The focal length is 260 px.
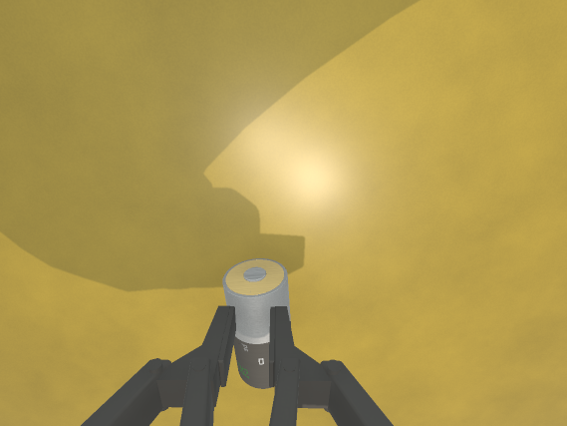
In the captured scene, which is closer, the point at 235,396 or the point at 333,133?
the point at 333,133

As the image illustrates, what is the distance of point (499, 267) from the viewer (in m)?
0.159

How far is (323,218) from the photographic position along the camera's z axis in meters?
0.140

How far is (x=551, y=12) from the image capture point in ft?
0.366

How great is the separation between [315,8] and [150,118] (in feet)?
0.277

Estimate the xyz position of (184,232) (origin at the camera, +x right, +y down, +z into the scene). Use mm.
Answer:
(-54, 11, 138)

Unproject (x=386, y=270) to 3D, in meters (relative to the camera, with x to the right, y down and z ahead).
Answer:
(0.060, 0.034, 0.155)

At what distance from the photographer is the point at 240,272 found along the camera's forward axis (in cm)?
13.4

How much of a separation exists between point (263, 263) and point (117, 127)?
9.7 cm

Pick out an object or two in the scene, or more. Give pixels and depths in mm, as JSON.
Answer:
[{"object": "battery", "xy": [252, 313], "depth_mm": 119}]

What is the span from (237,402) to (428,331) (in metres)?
0.145

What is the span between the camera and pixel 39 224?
0.131 meters

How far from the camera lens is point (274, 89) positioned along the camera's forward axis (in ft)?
0.377

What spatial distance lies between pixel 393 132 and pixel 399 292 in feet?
0.317

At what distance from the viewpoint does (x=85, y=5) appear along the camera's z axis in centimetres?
9.9

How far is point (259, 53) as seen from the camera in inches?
4.30

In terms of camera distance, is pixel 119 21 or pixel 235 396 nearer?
pixel 119 21
